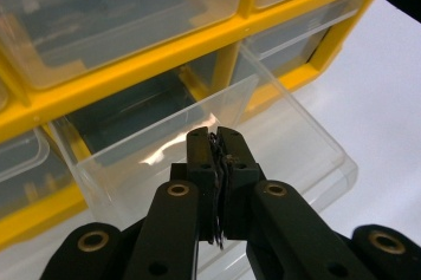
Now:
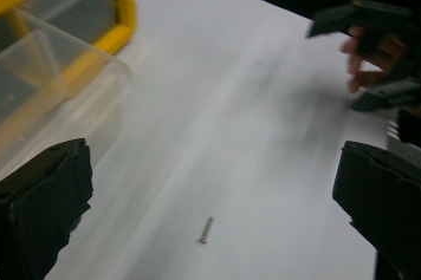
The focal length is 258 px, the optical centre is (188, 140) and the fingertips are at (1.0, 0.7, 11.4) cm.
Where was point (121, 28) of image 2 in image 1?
[308, 69]
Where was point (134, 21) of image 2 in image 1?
[325, 66]
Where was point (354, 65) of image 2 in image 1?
out of view
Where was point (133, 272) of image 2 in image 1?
out of view
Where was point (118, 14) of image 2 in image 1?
[312, 54]
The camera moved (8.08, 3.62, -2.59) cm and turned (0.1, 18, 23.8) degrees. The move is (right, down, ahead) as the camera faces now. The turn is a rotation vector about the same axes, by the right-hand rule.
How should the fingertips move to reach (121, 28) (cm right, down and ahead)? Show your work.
Same point in image 1: (308, 69)
Lens distortion: small
With the camera's turn undone = (308, 69) rotated by (-0.1, -18, -23.8) degrees = (187, 51)
Disparity in x = 187 - 121 = 66 px
Pixels from centre = 187 - 188 = -1 px
Depth = (focal length * move right - pixels from centre * move ahead) / disparity = (258 * 8.08 - (-1) * (-2.59)) / 66 = (2084.64 - 2.59) / 66 = 2082.05 / 66 = 31.5 cm
Right of the camera ≈ -8.3 cm
Down from the camera ≈ -13.8 cm
From the fingertips = (right, down, depth) - fingertips = (-8.3, -13.8, 31.5) - (1.0, 0.7, 11.4) = (-9.3, -14.5, 20.1) cm
Between the fingers? no
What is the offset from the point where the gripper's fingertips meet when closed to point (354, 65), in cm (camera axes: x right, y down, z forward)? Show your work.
Same point in image 1: out of view, so can't triangulate
Depth by eye ≈ 27.5 cm
Right of the camera ≈ 17.9 cm
Down from the camera ≈ -8.2 cm
From the fingertips = (right, down, depth) - fingertips = (17.9, -8.2, 27.5) - (1.0, 0.7, 11.4) = (16.9, -8.9, 16.1) cm
Between the fingers? no
